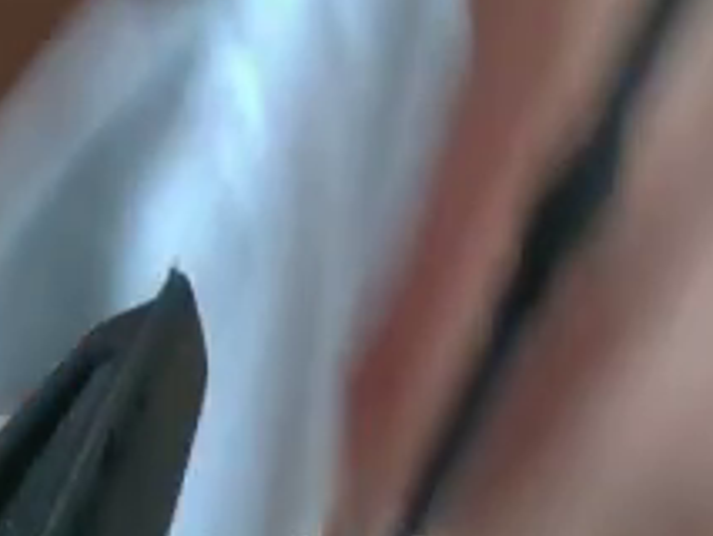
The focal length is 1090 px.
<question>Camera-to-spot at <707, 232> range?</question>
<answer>72.5 cm, roughly.</answer>
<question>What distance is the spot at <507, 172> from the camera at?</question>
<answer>That's 73.3 cm.</answer>
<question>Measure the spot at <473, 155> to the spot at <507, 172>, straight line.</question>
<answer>Best guess: 2.5 cm.</answer>
